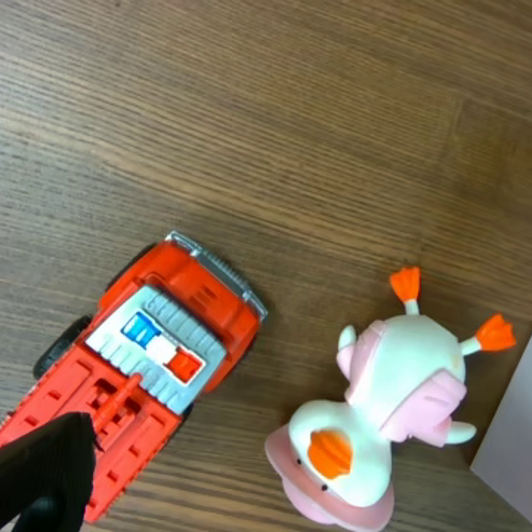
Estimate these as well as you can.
To keep a tool well away from the pink-and-white duck toy, on which side of the red toy truck should it wait, left or right in the image?
Left.
To slide the red toy truck until it touches the pink-and-white duck toy, which way, right or left, must the red toy truck be pushed as seen in the image?
Right.
